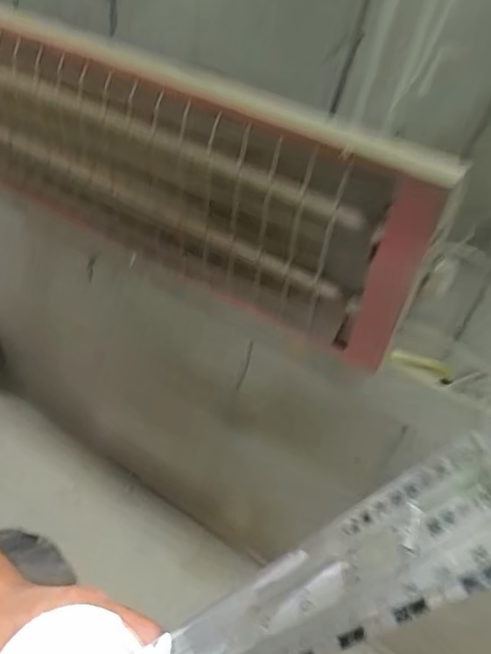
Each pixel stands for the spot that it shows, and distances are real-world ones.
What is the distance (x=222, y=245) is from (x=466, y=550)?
38.3 cm

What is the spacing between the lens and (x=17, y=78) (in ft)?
1.602

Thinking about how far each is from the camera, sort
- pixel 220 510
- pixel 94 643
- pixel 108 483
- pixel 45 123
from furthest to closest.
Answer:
pixel 108 483 > pixel 220 510 > pixel 45 123 > pixel 94 643

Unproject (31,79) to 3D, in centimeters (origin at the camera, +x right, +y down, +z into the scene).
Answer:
(-18.3, -21.1, 48.0)

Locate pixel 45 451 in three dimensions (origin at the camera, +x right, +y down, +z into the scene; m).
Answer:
(-0.342, 0.213, 0.942)

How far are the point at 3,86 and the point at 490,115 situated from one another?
0.406m

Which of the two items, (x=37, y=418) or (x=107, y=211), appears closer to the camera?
(x=107, y=211)

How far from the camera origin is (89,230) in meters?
0.573

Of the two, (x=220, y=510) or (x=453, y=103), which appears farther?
(x=220, y=510)

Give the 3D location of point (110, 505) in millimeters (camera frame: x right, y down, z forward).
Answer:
(-220, 292, 906)

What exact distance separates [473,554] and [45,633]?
19.3cm

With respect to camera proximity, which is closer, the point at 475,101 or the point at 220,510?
the point at 475,101

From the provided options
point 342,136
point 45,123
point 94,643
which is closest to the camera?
point 94,643

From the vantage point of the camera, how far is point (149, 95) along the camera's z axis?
1.379ft

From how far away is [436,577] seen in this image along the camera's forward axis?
129 mm

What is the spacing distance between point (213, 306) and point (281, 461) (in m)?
0.238

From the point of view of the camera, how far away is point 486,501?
12.5 cm

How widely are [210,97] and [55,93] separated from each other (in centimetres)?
15.9

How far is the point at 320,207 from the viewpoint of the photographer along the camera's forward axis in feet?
1.306

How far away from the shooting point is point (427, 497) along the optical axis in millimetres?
138

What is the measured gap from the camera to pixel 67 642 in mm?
234

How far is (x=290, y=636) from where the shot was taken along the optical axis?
160mm

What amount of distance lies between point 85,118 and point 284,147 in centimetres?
18.8
